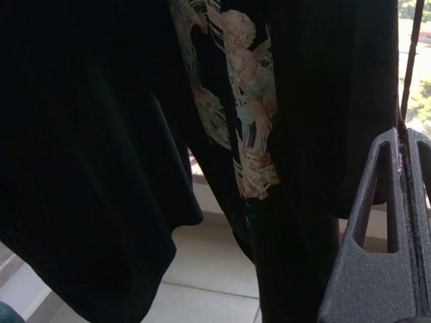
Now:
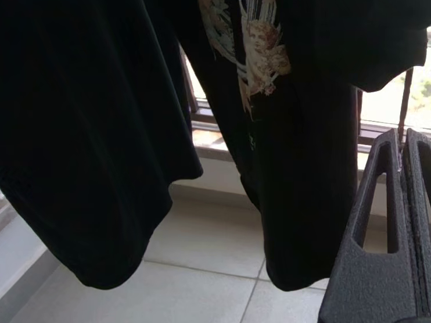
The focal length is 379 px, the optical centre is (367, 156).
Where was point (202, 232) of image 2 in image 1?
[209, 253]
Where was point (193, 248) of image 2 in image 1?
[202, 269]
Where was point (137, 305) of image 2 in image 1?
out of view
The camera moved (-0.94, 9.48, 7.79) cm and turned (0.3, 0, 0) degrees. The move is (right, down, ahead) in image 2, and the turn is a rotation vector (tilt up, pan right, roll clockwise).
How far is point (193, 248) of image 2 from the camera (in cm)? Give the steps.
In image 1: (202, 269)
Lens distortion: small
Corrected for the turn = (202, 269) rotated by (-0.3, 0, 0) degrees = (202, 271)
Parallax in y = 271 − 248 = 23 px
Pixels from centre = 271 − 156 = 115 px
Depth = (focal length × move down − pixels from centre × move ahead) / parallax = (379 × 9.48 − 115 × 7.79) / 23 = (3592.92 − 895.85) / 23 = 2697.07 / 23 = 117.3 cm
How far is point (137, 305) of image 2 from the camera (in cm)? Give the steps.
In image 1: out of view, so can't triangulate
Depth ≈ 102.2 cm
